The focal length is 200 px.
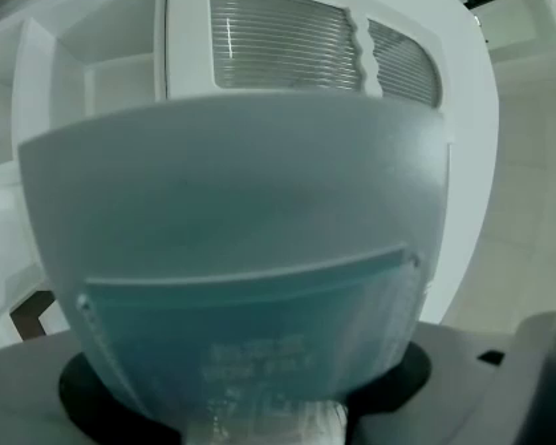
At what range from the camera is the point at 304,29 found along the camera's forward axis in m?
0.244

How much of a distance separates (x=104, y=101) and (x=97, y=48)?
0.132 meters

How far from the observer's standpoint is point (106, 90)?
32.4cm

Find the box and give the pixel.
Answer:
(239, 235)

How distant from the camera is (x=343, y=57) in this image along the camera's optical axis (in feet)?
0.910

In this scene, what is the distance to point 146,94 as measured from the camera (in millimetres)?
368

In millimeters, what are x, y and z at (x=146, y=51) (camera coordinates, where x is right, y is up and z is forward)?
(-292, 395, 306)

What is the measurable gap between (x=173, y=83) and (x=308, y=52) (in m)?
0.213

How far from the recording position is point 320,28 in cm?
25.2

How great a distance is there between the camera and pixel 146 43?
0.280m

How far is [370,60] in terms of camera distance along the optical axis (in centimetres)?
28.9

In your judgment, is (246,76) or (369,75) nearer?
(246,76)

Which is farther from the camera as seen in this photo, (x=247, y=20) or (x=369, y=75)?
(x=369, y=75)

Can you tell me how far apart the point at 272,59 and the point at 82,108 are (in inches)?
18.88

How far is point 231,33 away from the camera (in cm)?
20.9

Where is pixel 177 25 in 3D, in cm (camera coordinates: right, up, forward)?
(-12.6, 26.1, 17.3)

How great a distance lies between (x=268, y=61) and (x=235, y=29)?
0.228ft

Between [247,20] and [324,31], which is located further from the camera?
[324,31]
